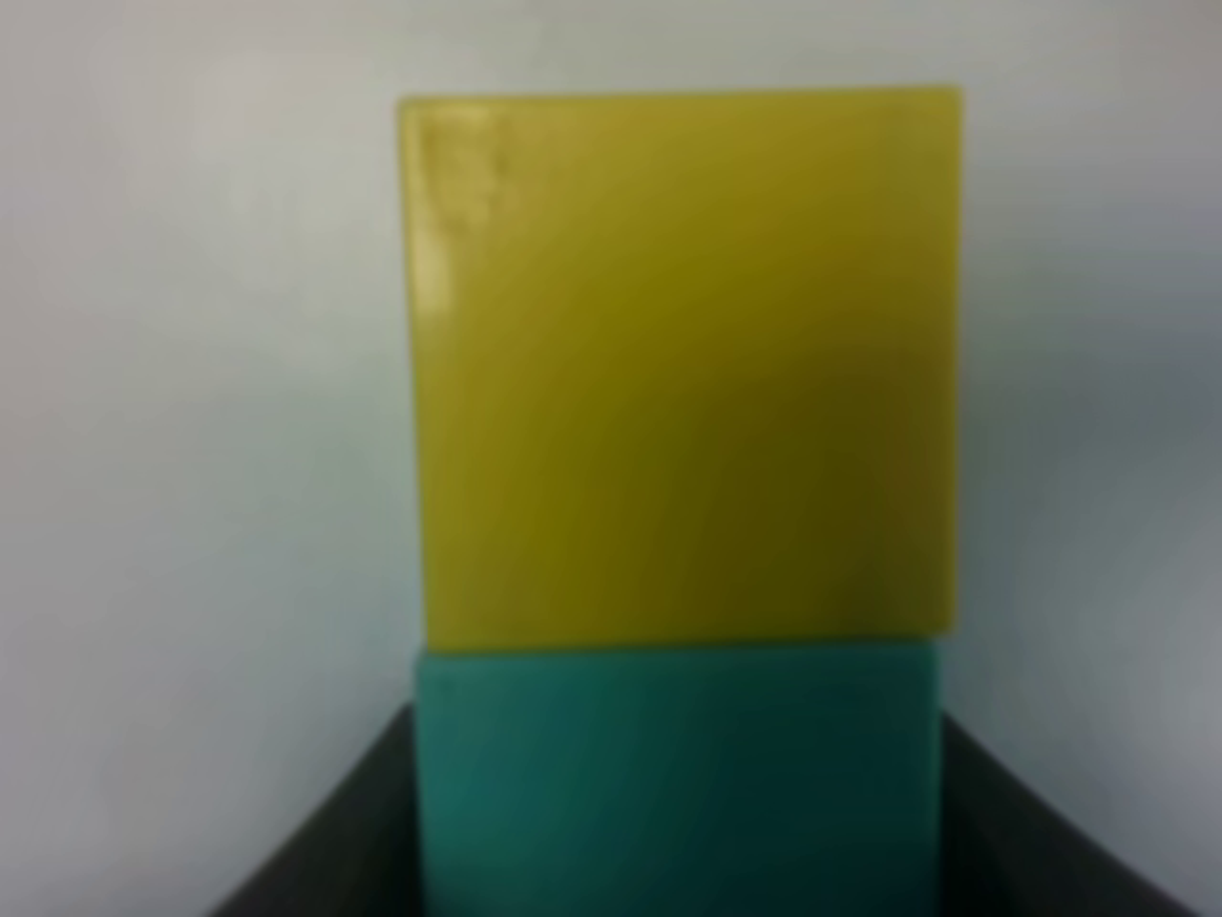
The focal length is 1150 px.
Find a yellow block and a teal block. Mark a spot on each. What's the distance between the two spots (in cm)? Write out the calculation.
Yellow block: at (684, 297), depth ≈ 8.9 cm
Teal block: at (739, 782), depth ≈ 9.3 cm
Offset in the image plane ≈ 3.9 cm
Depth offset = 9.3 - 8.9 = 0.4 cm
Total distance = √(offset in the image plane² + depth offset²) = √(3.9² + 0.4²) = 3.9 cm
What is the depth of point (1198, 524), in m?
0.13
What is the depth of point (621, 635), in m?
0.09
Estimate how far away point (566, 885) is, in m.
0.09
